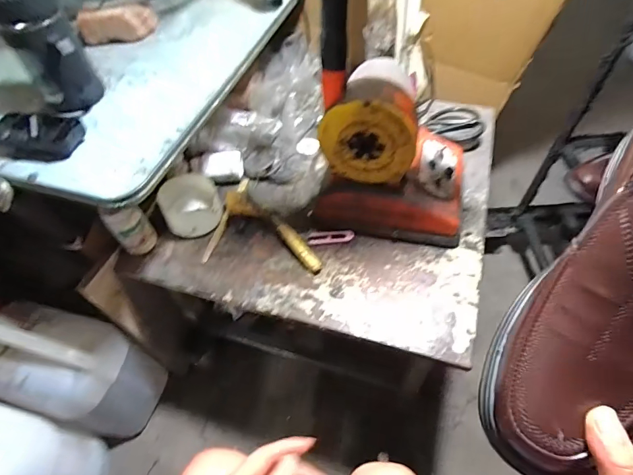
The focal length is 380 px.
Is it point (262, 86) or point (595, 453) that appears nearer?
point (595, 453)

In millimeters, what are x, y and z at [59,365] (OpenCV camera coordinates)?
(-399, 198, 607)

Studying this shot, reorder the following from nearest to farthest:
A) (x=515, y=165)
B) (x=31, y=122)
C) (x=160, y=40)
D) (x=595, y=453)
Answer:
1. (x=595, y=453)
2. (x=31, y=122)
3. (x=160, y=40)
4. (x=515, y=165)

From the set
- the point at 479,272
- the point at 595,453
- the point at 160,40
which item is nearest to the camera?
the point at 595,453

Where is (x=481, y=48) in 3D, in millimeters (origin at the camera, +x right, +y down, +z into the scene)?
(364, -416, 833)

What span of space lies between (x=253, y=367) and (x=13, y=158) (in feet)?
1.900

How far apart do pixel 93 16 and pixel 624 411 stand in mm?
804

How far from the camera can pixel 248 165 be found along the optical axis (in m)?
0.708

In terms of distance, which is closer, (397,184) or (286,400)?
(397,184)

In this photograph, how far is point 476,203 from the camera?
25.06 inches

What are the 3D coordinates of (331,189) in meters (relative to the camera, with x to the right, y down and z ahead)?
(0.024, -0.073, 0.578)

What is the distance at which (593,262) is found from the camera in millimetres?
219

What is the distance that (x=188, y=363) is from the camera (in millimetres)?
834

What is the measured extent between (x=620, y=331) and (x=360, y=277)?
0.378 metres

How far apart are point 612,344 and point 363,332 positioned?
0.333 metres

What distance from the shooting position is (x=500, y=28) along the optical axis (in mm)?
780

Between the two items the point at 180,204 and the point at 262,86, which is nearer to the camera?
the point at 180,204

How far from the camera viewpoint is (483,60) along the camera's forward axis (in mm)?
842

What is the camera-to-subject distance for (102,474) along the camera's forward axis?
0.712 meters

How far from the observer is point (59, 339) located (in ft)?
2.093

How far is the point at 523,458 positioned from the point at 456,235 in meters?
0.392

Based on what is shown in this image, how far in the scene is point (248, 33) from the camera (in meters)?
0.660

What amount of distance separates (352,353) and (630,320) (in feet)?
2.137
